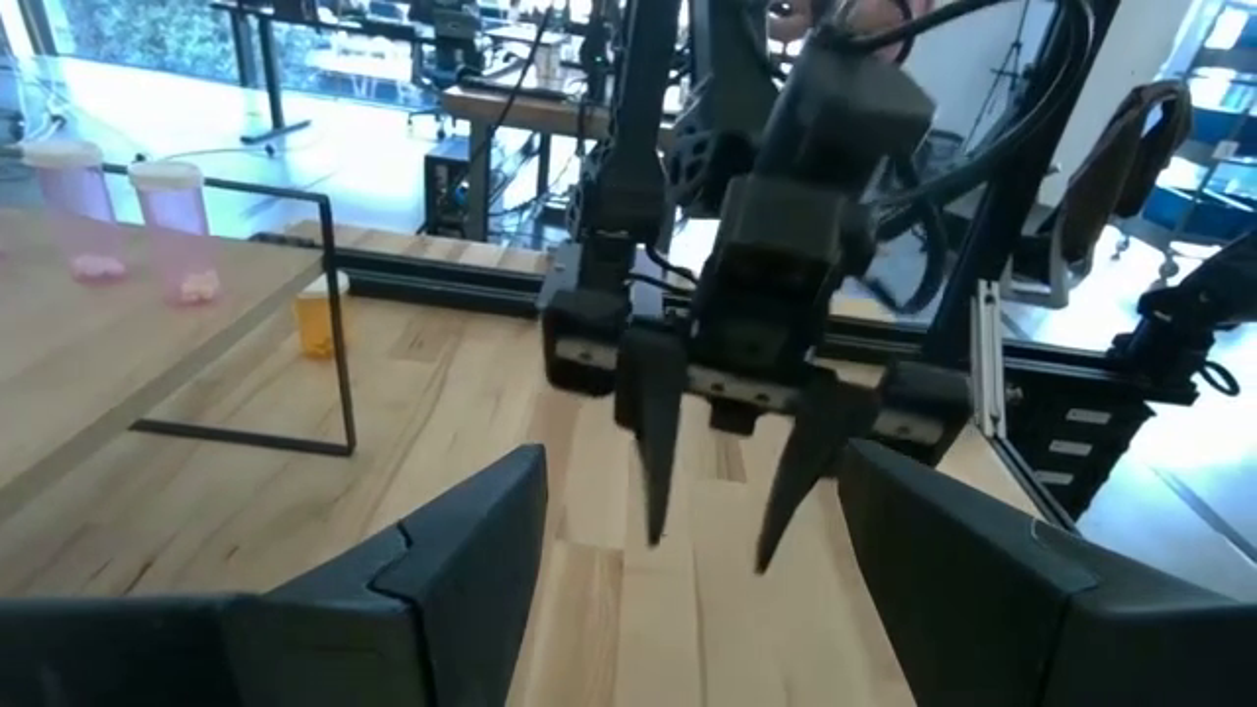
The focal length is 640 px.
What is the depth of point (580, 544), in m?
0.395
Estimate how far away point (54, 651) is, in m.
0.036
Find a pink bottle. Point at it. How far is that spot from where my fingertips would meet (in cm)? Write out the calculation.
Where the fingertips would meet: pixel (694, 471), depth ≈ 11.0 cm
Pink bottle: pixel (167, 183), depth ≈ 26.4 cm
Forward = object depth − fingertip depth = 26.4 − 11.0 = 15.4 cm
Right of the fingertips ≈ -20.6 cm
Down from the fingertips ≈ -9.3 cm
Distance = √(forward² + right² + down²) = √(15.4² + (-20.6)² + (-9.3)²) = 27.3 cm
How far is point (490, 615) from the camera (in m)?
0.077
